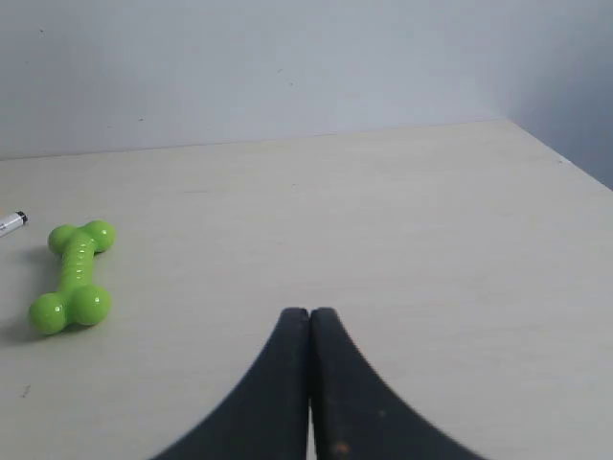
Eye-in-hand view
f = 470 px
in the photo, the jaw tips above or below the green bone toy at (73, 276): below
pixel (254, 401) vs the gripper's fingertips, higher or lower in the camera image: lower
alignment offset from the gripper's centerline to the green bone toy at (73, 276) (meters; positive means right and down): [-0.19, 0.11]
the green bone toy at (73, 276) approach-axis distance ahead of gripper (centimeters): 24
